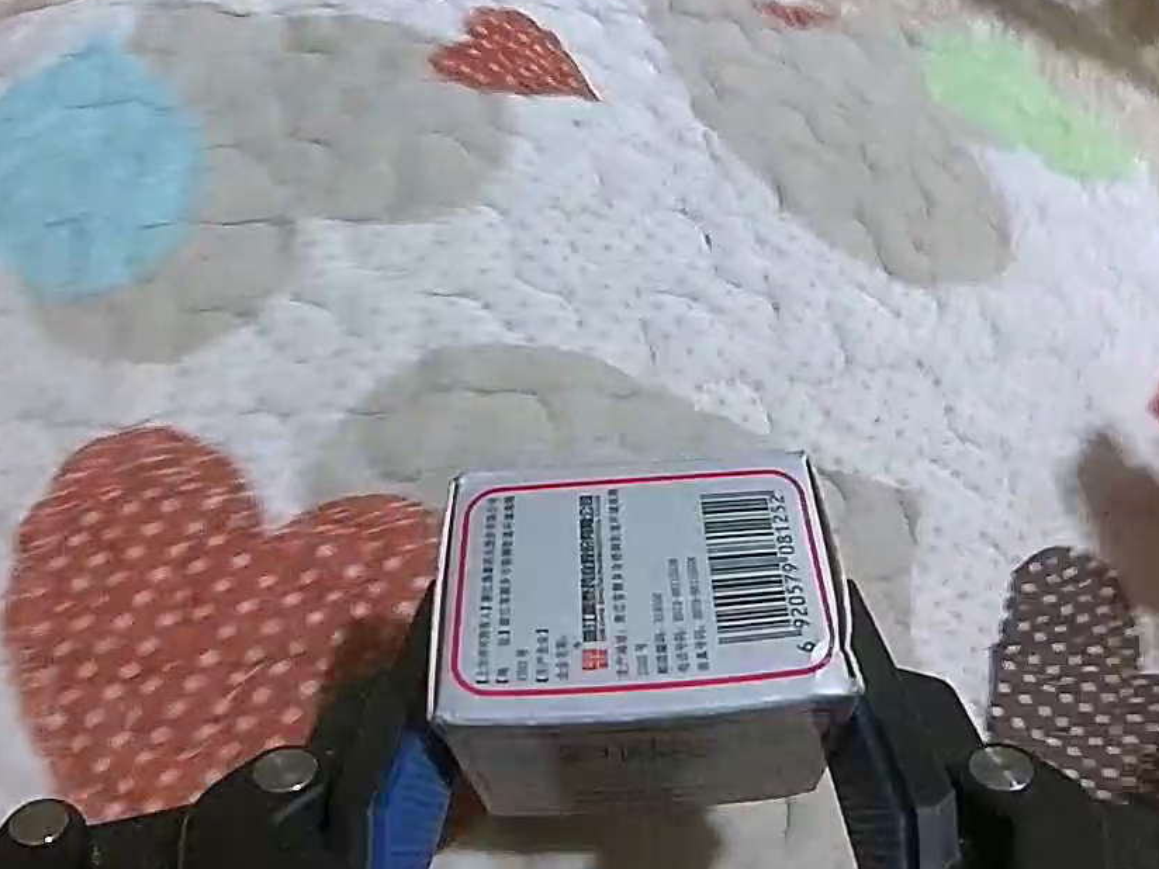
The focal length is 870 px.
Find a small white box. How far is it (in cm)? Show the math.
Location: (637, 633)
Edges: (434, 648), (846, 621)
Apparent span = √((846 - 434)² + (648 - 621)²) = 413 px
Physical span ≈ 4.6 cm
Depth = focal length · physical span / apparent span = 870 · 4.6 / 413 = 9.7 cm
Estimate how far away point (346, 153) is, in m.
0.181
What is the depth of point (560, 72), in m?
0.214
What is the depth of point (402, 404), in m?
0.153
